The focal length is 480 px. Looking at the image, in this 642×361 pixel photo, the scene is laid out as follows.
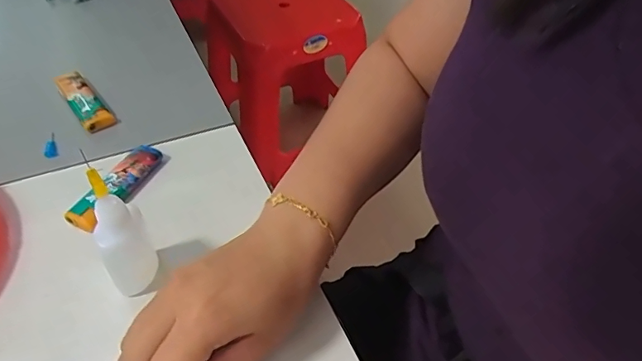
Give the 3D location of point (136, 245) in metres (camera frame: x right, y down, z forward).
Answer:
(-0.105, 0.037, 0.275)

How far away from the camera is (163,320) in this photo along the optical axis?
0.748ft

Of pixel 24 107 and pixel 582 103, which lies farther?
pixel 24 107

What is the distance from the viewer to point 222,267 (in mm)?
240

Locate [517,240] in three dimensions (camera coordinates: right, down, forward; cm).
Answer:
(7.4, 2.3, 18.2)

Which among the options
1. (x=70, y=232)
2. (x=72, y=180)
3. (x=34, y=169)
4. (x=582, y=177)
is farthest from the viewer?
(x=34, y=169)

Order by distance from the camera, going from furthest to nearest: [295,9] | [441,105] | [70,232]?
[295,9]
[70,232]
[441,105]

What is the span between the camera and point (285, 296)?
246mm

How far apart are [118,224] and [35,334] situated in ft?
0.286

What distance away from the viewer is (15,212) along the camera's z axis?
0.335 meters

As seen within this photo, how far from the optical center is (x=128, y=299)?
0.962 feet

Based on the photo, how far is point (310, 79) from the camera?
1.663m

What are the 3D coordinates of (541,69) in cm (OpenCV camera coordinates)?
(8.1, -4.1, 17.8)

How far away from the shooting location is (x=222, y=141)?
0.398m

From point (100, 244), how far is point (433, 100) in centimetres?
18.8

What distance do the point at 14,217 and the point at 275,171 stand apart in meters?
1.001

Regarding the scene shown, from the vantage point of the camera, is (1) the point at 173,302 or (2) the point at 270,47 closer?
(1) the point at 173,302

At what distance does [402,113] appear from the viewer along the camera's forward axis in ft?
1.143

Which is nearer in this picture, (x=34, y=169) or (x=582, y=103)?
(x=582, y=103)

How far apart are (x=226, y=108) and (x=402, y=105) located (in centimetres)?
121.3

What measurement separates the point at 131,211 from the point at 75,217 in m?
0.077

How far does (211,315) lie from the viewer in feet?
0.725
